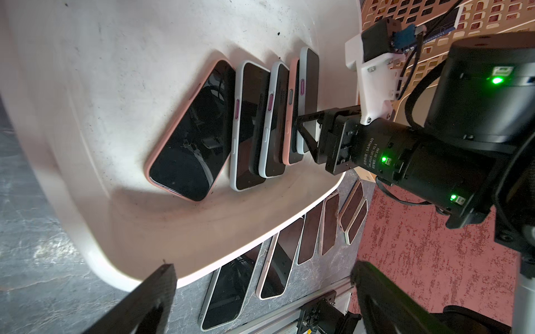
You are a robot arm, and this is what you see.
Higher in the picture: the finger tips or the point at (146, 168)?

The point at (146, 168)

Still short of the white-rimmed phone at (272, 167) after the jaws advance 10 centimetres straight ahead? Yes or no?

Yes

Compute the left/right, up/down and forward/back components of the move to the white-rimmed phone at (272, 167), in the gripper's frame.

Right 1.0 centimetres, then down 3.7 centimetres, then forward 17.9 centimetres

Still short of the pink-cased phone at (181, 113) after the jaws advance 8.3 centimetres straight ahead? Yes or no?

Yes

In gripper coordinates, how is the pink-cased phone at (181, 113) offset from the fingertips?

Left 8.6 centimetres, then up 4.6 centimetres, then forward 13.2 centimetres

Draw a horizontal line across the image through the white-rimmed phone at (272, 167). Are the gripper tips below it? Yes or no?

Yes

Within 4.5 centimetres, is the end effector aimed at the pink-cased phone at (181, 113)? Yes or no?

No

